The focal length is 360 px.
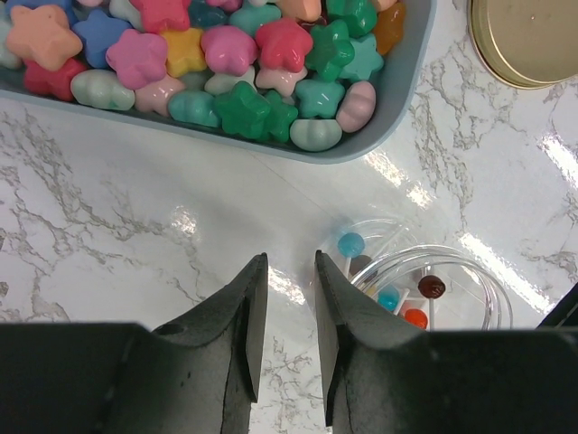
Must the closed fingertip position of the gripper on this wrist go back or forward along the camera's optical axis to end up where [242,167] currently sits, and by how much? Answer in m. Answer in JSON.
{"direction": "forward", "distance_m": 0.033}

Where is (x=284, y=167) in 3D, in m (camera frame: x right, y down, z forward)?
(-0.005, -0.027, 0.187)

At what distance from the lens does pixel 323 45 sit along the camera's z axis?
149 mm

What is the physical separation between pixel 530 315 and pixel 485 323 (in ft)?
0.116

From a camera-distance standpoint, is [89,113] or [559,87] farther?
[559,87]

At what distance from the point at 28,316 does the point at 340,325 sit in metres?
0.184

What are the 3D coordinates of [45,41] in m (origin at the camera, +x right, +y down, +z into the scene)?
(-0.091, -0.065, 0.128)

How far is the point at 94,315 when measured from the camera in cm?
18.8

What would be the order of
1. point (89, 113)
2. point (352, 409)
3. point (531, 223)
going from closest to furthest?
point (352, 409)
point (89, 113)
point (531, 223)

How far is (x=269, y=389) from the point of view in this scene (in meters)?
0.218

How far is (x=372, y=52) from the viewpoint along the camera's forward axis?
0.160 metres

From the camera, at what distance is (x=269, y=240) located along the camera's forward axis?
0.195m

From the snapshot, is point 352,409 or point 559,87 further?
point 559,87

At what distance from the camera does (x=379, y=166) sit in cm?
19.6

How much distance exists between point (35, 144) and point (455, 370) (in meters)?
0.195

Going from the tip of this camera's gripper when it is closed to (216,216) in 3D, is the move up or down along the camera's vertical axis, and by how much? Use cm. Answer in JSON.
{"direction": "up", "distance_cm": 2.0}

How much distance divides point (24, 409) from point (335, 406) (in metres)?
0.064

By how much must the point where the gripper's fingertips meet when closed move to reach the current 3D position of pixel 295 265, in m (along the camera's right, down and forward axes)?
(0.003, 0.008, 0.052)

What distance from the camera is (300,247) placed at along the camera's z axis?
19.9 cm

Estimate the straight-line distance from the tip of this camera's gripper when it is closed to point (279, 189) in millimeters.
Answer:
52

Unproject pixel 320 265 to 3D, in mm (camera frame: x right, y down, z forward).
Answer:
(9, 17, 126)

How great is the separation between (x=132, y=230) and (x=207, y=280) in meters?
0.047

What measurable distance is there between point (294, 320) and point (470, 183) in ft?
0.433

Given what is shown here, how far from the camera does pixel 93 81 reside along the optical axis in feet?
0.458

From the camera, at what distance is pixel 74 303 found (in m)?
0.184

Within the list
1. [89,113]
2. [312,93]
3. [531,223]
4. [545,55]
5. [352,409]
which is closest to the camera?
[352,409]

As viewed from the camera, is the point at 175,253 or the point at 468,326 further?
the point at 468,326
